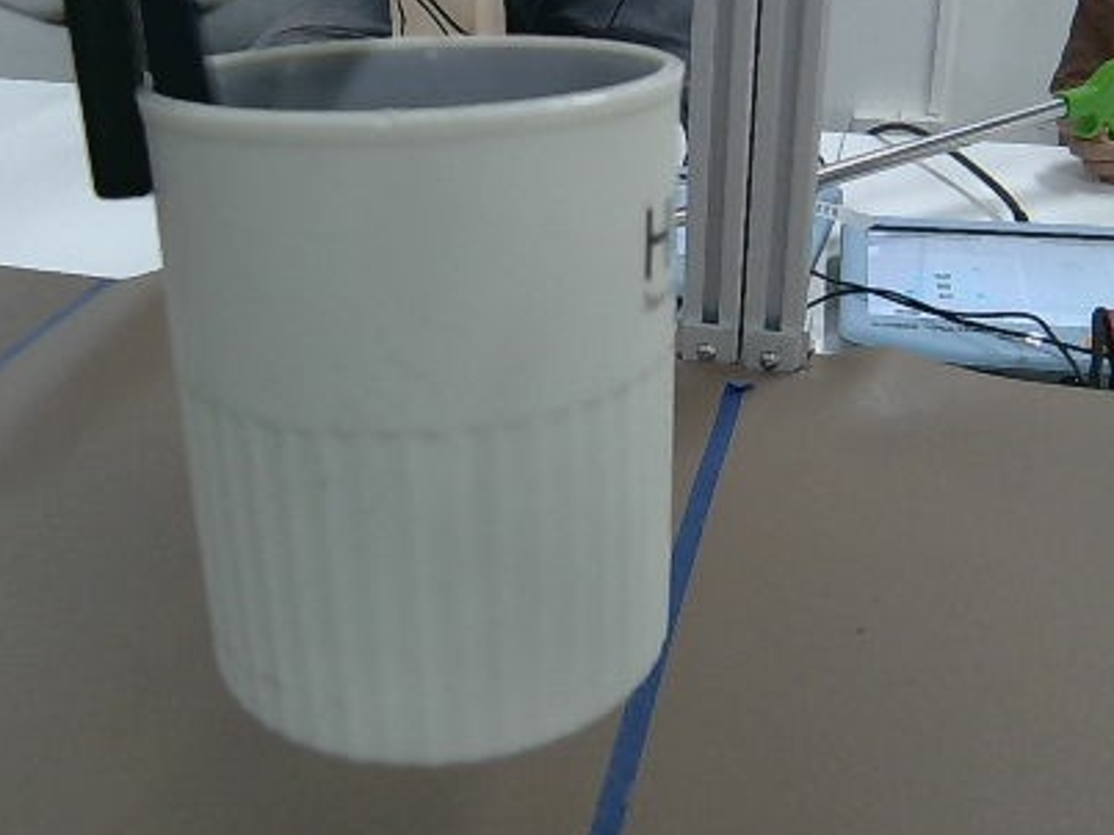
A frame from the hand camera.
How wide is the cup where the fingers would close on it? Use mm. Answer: 85
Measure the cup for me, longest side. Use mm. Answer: 142
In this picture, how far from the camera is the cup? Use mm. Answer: 190
